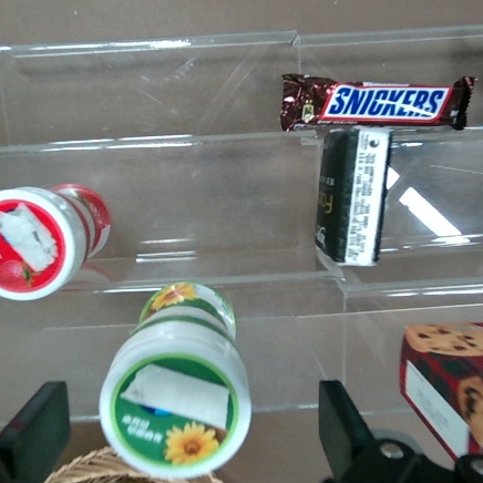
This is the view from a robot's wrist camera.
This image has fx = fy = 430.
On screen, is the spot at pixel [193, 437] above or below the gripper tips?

below

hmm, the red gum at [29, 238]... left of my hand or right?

left

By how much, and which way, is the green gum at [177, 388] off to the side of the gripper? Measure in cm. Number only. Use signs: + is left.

0.6

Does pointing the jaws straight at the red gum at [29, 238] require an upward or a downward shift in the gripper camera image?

up

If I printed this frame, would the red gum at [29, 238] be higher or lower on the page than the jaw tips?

higher

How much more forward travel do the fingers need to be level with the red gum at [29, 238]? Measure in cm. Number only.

5.2

